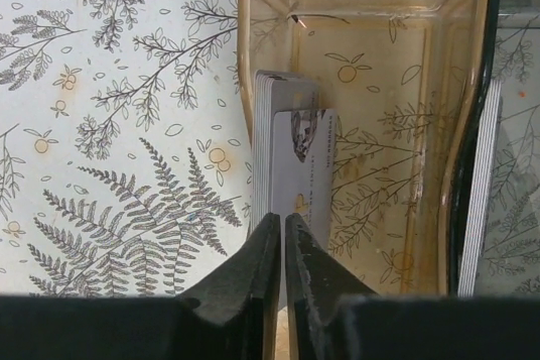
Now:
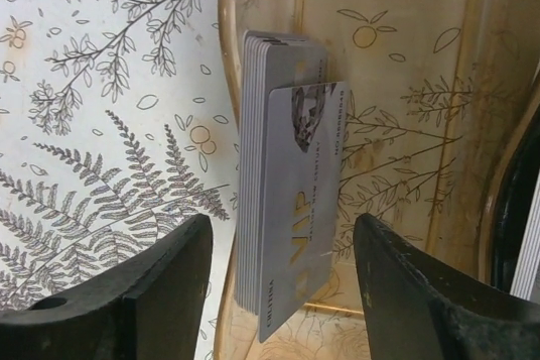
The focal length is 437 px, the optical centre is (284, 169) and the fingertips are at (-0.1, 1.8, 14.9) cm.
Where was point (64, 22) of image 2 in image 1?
[108, 68]
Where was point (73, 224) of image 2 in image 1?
[108, 235]
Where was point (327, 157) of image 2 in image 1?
[321, 168]
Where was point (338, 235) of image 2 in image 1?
[332, 235]
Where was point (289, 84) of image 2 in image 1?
[289, 109]
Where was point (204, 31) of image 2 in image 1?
[220, 73]
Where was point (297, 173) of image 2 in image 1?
[297, 180]
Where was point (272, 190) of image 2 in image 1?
[277, 189]
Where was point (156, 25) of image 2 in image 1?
[182, 69]
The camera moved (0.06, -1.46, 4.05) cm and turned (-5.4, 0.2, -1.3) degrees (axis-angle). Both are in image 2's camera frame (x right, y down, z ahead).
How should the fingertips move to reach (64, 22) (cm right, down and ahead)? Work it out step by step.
Match in image 1: (108, 68)
Lens distortion: small
With the camera's turn undone = (108, 68) rotated by (5.4, -0.2, 1.3) degrees = (104, 19)
Disparity in x = 104 - 64 = 40 px
Pixels from centre = 104 - 284 = -180 px
Depth = (focal length * move right - pixels from centre * move ahead) / disparity = (437 * 0.06 - (-180) * 4.05) / 40 = (26.22 - (-729)) / 40 = 755.22 / 40 = 18.9 cm
Right of the camera = (x - centre x) * depth / focal length = (64 - 284) * 18.9 / 437 = -9.5 cm
Down from the camera = (y - centre y) * depth / focal length = (22 - 169) * 18.9 / 437 = -6.4 cm
Offset = (right, down, depth) - fingertips = (-9.5, -6.4, 18.9) - (-0.1, 1.8, 14.9) = (-9.4, -8.2, 4.0) cm
Between the fingers? no
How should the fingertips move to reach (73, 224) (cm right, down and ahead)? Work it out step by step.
Match in image 1: (108, 235)
Lens distortion: small
With the camera's turn undone = (108, 235) rotated by (5.4, -0.2, 1.3) degrees = (107, 189)
Disparity in y = 189 - 224 = -35 px
Pixels from centre = 189 - 169 = 20 px
Depth = (focal length * move down - pixels from centre * move ahead) / disparity = (437 * (-1.46) - 20 * 4.05) / (-35) = (-638.02 - 81) / (-35) = -719.02 / (-35) = 20.5 cm
Right of the camera = (x - centre x) * depth / focal length = (73 - 284) * 20.5 / 437 = -9.9 cm
Down from the camera = (y - centre y) * depth / focal length = (224 - 169) * 20.5 / 437 = 2.6 cm
Offset = (right, down, depth) - fingertips = (-9.9, 2.6, 20.5) - (-0.1, 1.8, 14.9) = (-9.8, 0.8, 5.6) cm
Between the fingers? no
